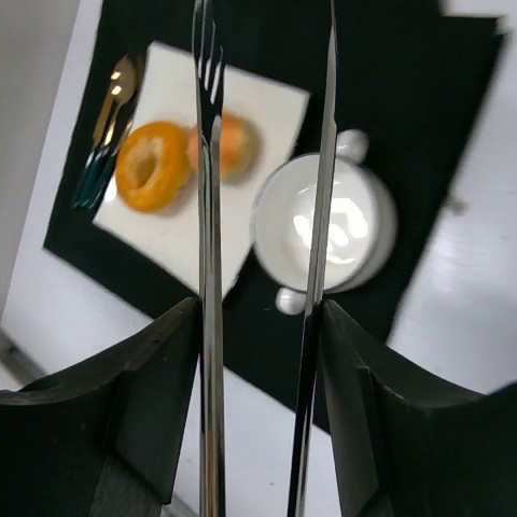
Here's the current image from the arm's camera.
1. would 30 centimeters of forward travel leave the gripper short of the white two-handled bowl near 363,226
no
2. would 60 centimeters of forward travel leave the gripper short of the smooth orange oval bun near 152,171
no
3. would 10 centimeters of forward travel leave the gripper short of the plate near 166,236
yes
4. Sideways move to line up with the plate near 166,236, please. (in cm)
left by 11.1 centimeters
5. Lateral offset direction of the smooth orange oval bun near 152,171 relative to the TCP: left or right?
left
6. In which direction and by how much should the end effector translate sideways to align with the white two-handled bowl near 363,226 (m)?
right by 0.070 meters
